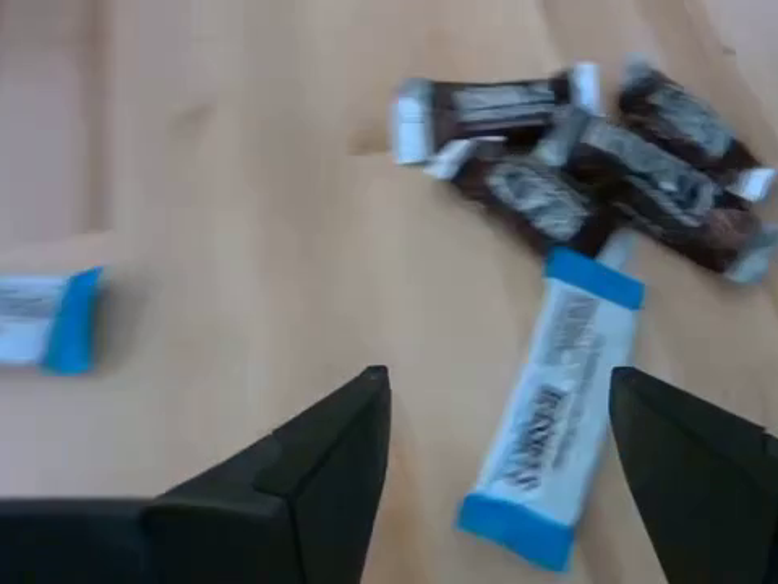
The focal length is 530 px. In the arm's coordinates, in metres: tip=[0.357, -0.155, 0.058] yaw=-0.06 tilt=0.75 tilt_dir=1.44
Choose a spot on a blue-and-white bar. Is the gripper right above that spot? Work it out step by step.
Blue-and-white bar: pixel (556, 404)
Going straight down, the gripper lands at: (475, 431)
Gap right in the image ≈ 0.025 m
Gap up in the image ≈ 0.006 m
Image right, in the arm's axes = (cos(yaw), sin(yaw)) = (cos(-0.06), sin(-0.06)) = (0.998, -0.060)
Image up, in the arm's axes = (-sin(yaw), cos(yaw)) = (0.060, 0.998)
Move = gap right × image right + gap up × image up = 0.025 × (0.998, -0.060) + 0.006 × (0.060, 0.998) = (0.025, 0.004) m
Target = tip + move = (0.357, -0.155) + (0.025, 0.004) = (0.382, -0.151) m
Length of the move = √(0.025² + 0.004²) = 0.025 m
Lined up (within 0.02 m)? 0.025 ≥ 0.02, so no
